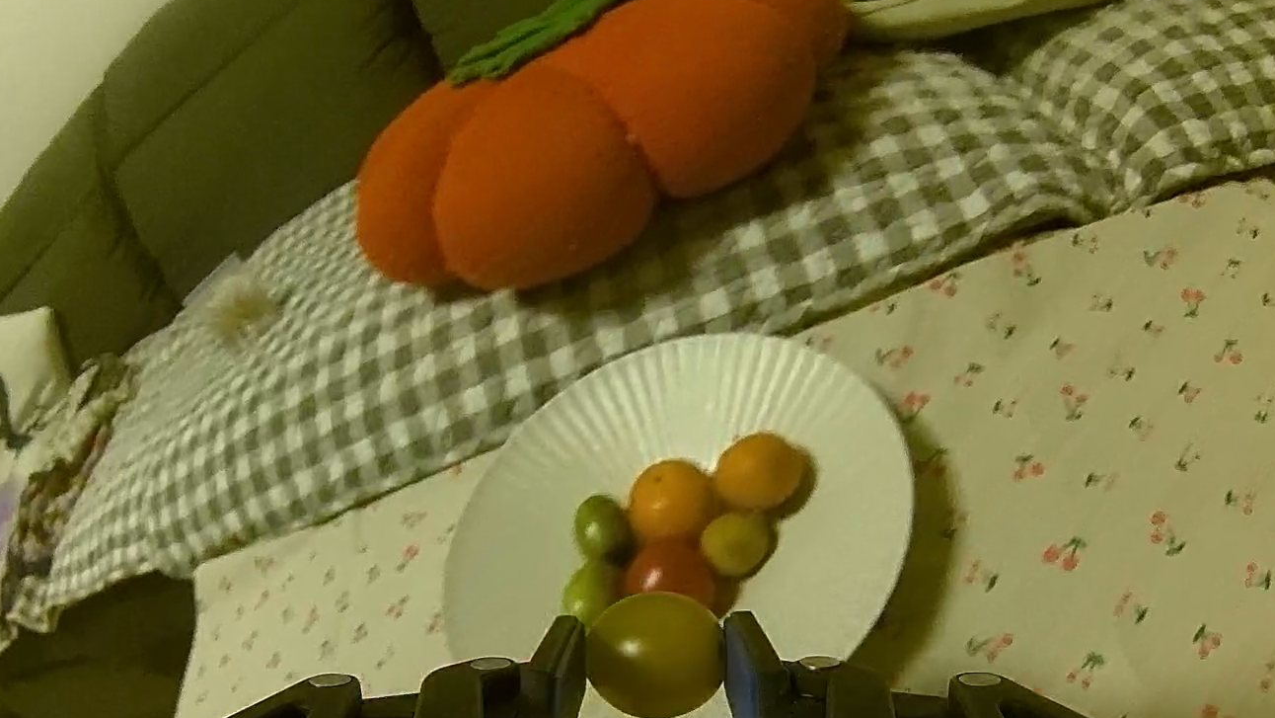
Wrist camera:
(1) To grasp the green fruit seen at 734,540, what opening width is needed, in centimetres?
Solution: 2.9cm
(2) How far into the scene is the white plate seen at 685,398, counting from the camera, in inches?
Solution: 14.2in
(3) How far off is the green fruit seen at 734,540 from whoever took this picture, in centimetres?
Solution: 30.0cm
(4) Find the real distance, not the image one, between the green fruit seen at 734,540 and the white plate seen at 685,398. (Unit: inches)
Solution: 3.5in
